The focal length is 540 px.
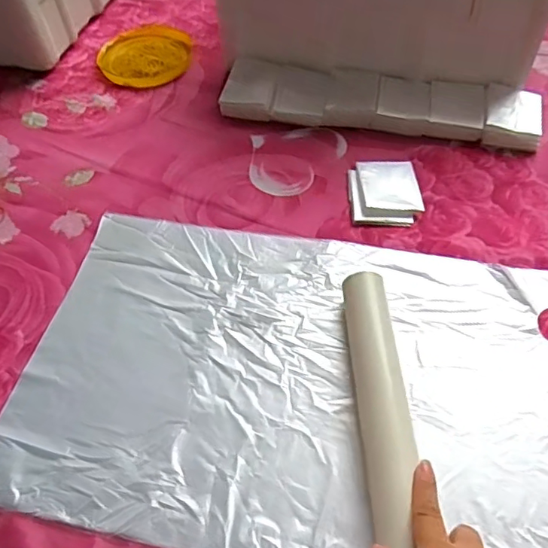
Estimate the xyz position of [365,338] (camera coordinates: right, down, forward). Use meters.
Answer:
(0.078, 0.055, 0.458)

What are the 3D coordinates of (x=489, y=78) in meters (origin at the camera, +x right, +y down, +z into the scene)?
(0.260, -0.236, 0.650)

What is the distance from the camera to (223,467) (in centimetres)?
42.8

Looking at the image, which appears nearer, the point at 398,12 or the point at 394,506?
the point at 394,506

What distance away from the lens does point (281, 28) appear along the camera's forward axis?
674 millimetres

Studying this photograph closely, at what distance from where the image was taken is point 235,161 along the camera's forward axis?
2.112ft

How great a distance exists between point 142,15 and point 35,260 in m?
0.48

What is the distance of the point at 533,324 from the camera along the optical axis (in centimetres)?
48.4

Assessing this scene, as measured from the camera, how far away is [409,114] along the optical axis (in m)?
0.64

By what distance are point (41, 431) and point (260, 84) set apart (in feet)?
1.54

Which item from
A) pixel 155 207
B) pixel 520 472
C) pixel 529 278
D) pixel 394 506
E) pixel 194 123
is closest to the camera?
pixel 394 506

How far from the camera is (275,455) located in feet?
1.42

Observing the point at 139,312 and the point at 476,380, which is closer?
the point at 476,380

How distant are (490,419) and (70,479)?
343mm

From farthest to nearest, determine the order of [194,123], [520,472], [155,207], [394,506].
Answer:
[194,123] → [155,207] → [520,472] → [394,506]

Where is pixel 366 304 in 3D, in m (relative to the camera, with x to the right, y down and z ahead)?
(0.082, 0.027, 0.477)

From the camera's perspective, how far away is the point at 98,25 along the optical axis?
82.0 centimetres

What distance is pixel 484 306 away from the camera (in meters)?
0.50

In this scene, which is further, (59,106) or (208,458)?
(59,106)

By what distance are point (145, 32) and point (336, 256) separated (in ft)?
1.64

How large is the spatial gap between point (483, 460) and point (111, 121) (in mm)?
579

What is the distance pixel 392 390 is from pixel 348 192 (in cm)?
24.3

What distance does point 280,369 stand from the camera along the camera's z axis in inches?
18.76
